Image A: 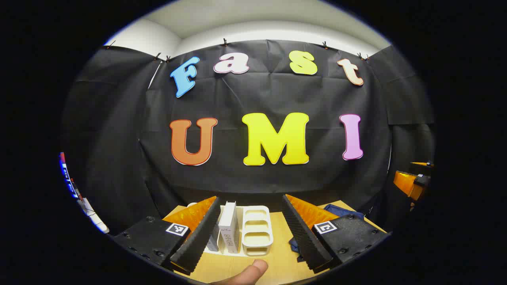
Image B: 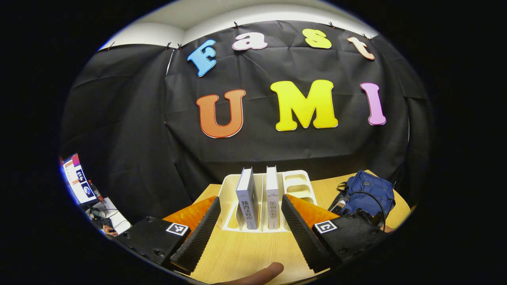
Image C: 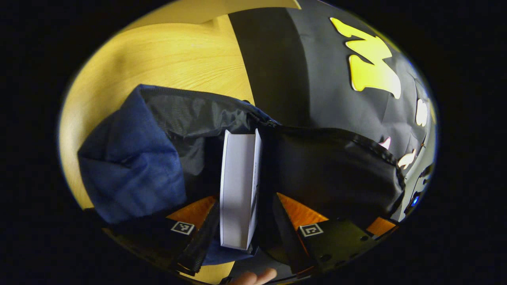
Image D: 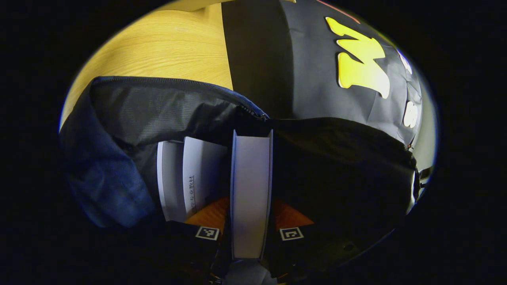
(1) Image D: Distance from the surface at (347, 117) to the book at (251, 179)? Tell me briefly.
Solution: Somewhere around 463 mm.
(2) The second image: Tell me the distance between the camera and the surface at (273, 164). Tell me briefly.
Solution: Close to 633 mm.
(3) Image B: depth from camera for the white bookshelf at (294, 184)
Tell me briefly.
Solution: The white bookshelf at (294, 184) sits about 414 mm away.
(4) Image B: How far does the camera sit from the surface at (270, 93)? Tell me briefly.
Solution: About 575 mm from the camera.
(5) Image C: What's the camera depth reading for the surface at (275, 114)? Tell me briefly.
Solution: 417 mm or so.
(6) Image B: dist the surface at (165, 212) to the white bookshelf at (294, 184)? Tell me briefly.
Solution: Estimated: 879 mm.
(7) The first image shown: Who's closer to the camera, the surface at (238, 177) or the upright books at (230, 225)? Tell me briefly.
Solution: The upright books at (230, 225).
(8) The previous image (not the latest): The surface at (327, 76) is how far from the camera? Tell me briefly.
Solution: Maybe 261 mm.
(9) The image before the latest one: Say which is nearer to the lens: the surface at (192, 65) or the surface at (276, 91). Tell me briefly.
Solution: The surface at (192, 65) is nearer the lens.
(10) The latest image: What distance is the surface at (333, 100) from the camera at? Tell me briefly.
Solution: The camera is 332 mm from the surface at (333, 100).
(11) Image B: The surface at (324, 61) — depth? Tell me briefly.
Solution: Roughly 454 mm from the viewpoint.
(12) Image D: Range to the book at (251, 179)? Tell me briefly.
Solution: Looks like 114 mm.
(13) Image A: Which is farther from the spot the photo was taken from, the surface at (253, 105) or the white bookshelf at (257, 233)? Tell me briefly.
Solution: My answer is the surface at (253, 105).
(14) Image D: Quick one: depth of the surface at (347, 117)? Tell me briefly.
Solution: Looks like 367 mm.
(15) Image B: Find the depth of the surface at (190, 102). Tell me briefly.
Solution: Maybe 654 mm.
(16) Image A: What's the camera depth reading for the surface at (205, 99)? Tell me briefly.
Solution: It's about 613 mm away.
